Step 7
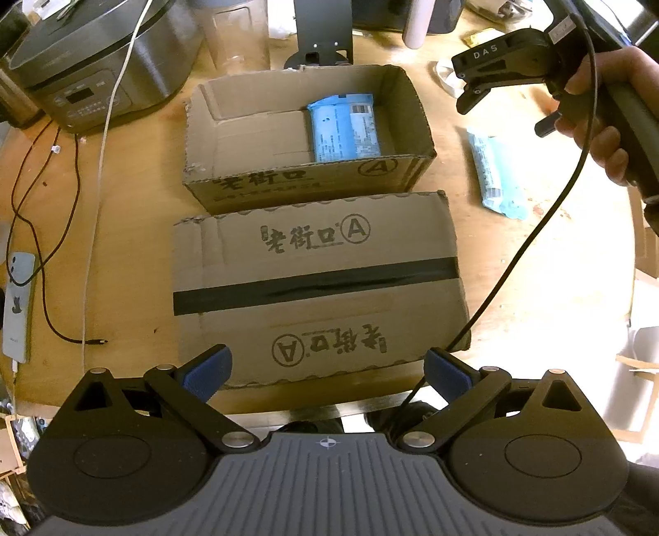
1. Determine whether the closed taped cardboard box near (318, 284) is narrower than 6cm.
No.
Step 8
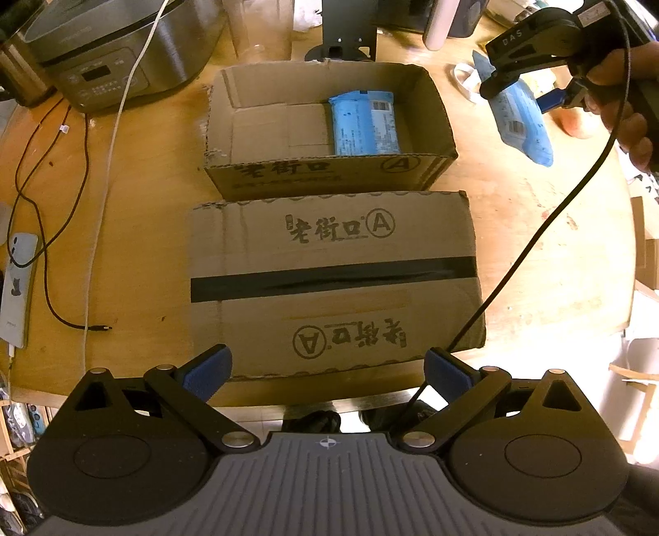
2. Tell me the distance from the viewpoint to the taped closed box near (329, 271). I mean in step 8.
22.3cm.
